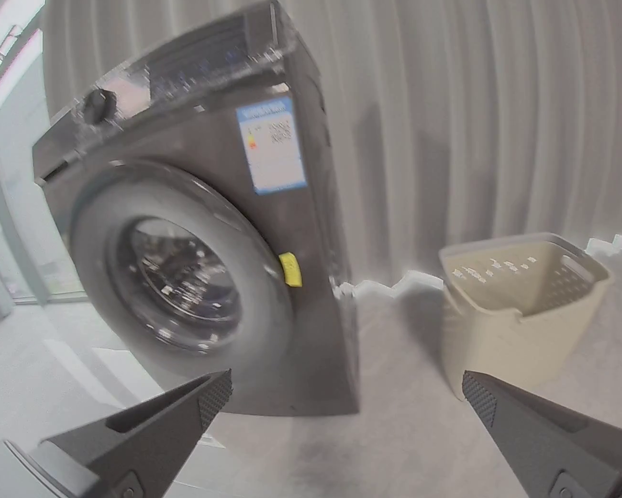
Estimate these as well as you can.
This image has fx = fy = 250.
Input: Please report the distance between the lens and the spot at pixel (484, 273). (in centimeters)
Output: 56.8 cm
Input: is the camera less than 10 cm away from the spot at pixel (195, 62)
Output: No
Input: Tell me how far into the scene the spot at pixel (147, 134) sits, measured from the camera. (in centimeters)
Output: 29.4 cm
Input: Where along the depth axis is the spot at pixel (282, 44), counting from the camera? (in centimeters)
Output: 22.7 cm
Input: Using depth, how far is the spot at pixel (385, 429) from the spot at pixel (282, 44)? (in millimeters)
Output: 768 mm
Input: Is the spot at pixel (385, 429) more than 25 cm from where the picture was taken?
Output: Yes
